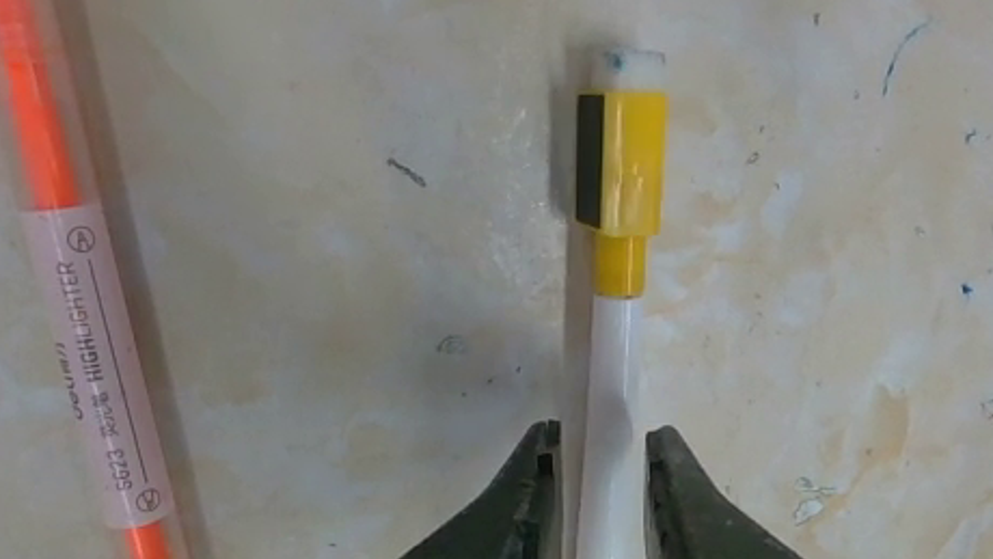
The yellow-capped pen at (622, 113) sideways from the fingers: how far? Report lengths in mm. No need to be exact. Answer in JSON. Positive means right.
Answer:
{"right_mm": 2}
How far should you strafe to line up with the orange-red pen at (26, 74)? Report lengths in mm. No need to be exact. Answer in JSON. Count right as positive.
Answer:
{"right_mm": -76}
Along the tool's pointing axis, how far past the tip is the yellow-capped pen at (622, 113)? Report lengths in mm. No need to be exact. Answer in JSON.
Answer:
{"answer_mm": 35}
